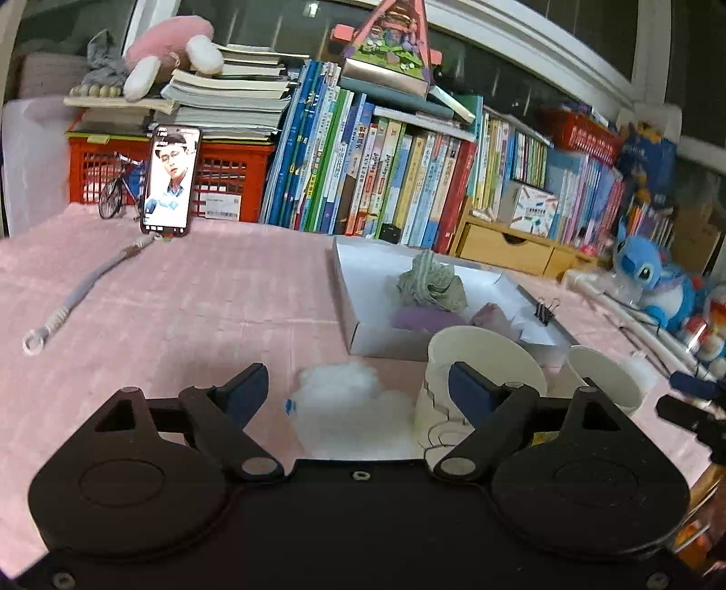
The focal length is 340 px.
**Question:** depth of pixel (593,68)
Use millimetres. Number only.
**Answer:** 624

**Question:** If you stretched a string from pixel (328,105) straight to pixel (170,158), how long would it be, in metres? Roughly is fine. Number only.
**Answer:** 0.26

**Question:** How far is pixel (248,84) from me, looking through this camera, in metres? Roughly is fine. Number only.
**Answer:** 0.42

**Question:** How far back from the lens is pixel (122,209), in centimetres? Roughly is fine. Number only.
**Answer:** 46

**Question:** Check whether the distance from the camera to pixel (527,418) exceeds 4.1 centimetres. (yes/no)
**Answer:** yes

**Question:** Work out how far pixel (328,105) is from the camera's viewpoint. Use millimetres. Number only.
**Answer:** 495

